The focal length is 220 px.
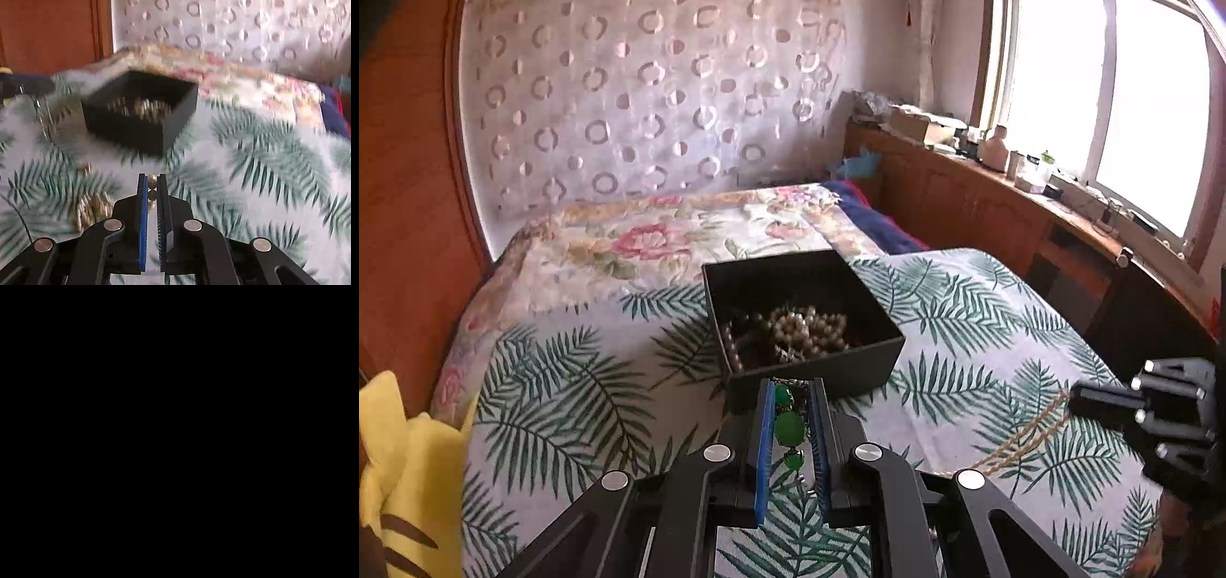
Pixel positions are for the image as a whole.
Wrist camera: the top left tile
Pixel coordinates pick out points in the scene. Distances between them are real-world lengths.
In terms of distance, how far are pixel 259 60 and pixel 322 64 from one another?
636 millimetres

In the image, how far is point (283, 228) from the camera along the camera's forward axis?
0.687ft

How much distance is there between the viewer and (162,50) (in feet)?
4.618

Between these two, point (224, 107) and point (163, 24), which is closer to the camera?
point (224, 107)

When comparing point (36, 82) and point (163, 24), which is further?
point (163, 24)

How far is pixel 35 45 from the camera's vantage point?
33.20 inches

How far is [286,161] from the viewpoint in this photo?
0.287m

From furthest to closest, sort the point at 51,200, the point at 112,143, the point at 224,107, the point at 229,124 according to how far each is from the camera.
the point at 224,107, the point at 229,124, the point at 112,143, the point at 51,200

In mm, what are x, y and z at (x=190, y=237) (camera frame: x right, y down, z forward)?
(6, 36, 79)

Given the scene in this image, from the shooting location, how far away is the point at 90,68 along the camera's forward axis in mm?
1101

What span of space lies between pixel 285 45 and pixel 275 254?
2.119m

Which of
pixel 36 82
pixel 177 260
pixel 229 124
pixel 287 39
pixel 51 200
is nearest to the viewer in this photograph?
pixel 177 260

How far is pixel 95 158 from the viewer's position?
277 mm

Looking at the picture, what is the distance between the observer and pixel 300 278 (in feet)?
0.180

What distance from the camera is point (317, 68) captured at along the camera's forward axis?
1.692 m

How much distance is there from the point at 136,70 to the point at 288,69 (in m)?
1.947

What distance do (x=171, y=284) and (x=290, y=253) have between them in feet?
0.403

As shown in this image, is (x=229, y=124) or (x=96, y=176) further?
(x=229, y=124)

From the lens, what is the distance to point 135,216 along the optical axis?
88 mm

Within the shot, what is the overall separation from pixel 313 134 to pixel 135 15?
2.204 m

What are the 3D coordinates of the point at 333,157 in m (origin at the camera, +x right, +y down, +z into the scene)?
(0.259, 0.029, 0.294)

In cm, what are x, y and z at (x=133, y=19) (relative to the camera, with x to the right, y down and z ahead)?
(-40.9, -128.1, 203.6)

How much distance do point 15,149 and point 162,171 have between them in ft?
0.738
